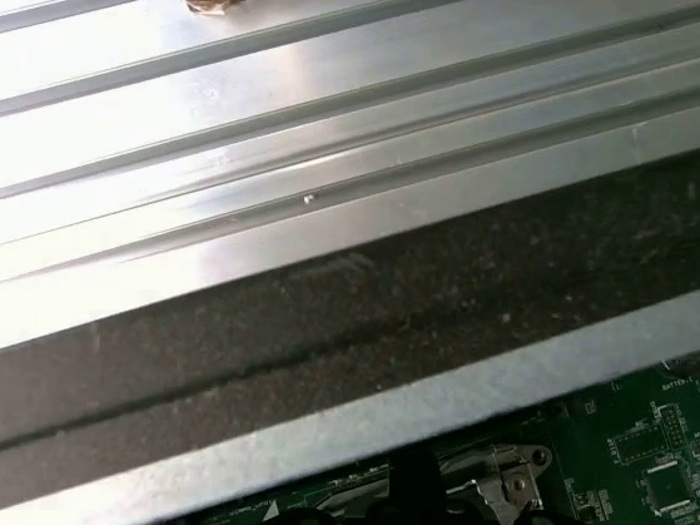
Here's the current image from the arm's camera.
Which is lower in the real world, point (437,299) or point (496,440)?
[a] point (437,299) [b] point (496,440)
b
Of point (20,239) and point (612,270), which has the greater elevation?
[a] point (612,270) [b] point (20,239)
a
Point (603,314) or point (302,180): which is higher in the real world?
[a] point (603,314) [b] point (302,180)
a
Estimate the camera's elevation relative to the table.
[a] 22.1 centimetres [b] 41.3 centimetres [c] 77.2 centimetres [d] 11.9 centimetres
a
